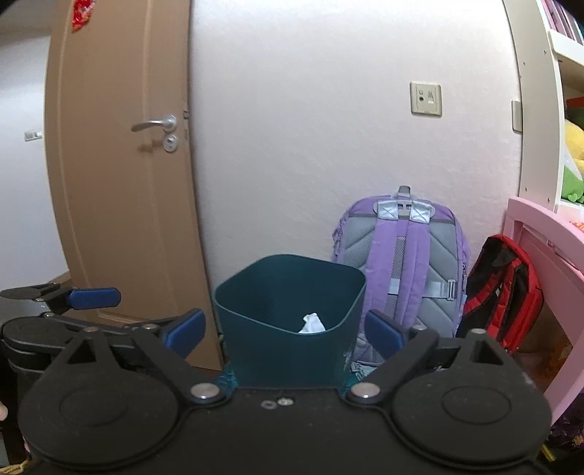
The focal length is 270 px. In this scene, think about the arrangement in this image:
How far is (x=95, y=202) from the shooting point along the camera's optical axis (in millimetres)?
835

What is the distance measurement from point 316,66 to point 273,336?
662 millimetres

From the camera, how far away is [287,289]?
572mm

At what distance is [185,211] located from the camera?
802 millimetres

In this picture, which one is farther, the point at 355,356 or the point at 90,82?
the point at 90,82

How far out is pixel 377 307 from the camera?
0.563m

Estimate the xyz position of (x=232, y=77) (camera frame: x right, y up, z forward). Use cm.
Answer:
(-16.3, 51.0, 69.2)

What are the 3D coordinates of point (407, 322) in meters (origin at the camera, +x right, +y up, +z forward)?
(0.258, -0.160, 0.525)

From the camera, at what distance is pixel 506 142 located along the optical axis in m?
0.486

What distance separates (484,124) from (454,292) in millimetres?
431

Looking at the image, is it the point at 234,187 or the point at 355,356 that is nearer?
the point at 355,356

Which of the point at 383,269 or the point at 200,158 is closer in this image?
the point at 383,269

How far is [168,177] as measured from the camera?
0.763 metres

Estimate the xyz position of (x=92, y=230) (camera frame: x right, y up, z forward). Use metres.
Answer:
(-0.780, 0.066, 0.885)

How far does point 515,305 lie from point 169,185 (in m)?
0.958

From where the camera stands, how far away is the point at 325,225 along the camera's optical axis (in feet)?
2.513

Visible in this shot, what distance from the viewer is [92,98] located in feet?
2.221

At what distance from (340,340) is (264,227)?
540mm

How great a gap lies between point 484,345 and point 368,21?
2.547 ft

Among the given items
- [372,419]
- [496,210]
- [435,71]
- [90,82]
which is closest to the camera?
[372,419]

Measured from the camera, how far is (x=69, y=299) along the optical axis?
0.538ft

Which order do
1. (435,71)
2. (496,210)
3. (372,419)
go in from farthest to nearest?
1. (496,210)
2. (435,71)
3. (372,419)

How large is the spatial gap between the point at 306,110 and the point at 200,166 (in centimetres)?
39.3
